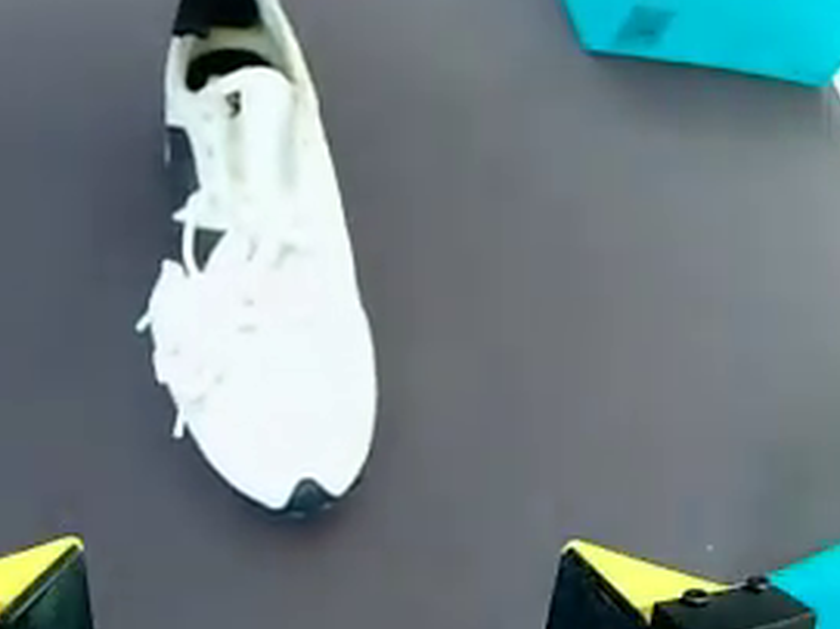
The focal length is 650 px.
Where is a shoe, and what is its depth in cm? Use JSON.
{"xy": [258, 326], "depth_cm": 29.2}
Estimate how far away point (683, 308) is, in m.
0.39
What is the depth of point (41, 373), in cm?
34.7
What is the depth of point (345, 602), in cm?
31.7
